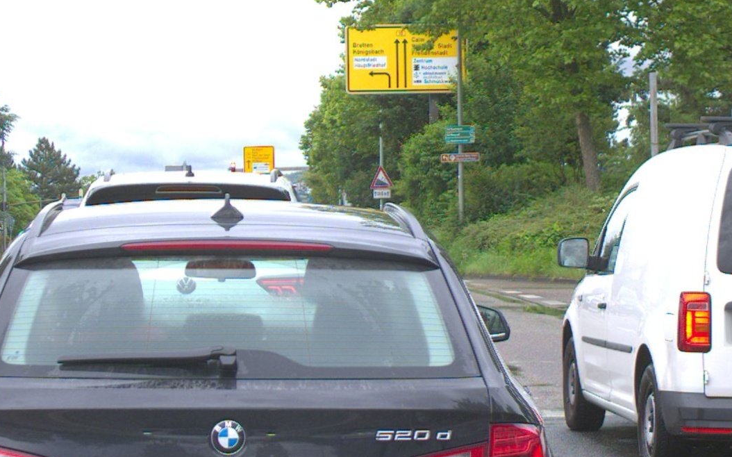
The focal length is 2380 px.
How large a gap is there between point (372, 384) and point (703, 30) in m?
49.4

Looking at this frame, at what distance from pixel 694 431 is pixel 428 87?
58.4 m

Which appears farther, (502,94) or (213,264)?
(502,94)

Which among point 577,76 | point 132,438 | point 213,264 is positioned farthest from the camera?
point 577,76

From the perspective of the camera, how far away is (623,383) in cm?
1405

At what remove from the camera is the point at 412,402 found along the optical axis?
5725mm

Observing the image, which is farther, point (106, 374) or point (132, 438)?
point (106, 374)

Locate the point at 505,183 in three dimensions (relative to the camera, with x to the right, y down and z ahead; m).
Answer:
(3.57, -1.16, 61.19)

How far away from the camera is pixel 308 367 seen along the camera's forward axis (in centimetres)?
579

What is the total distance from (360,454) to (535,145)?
2344 inches

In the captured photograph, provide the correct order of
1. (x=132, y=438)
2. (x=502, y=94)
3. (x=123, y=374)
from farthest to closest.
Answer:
(x=502, y=94) > (x=123, y=374) > (x=132, y=438)

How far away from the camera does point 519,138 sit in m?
65.0

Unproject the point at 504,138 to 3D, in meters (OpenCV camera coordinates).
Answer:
(3.75, -2.43, 64.69)

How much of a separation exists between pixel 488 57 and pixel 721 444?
193 ft

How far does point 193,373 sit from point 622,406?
26.3 ft

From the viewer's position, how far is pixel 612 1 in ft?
172

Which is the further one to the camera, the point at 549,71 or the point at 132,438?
the point at 549,71

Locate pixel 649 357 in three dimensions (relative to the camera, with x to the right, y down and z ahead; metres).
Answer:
(1.57, 0.71, 13.26)

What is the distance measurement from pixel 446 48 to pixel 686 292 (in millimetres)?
58288

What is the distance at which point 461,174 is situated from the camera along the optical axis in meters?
66.2

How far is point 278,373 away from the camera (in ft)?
21.0

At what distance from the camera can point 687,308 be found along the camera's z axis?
12.4 meters

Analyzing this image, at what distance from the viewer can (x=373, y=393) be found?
565cm
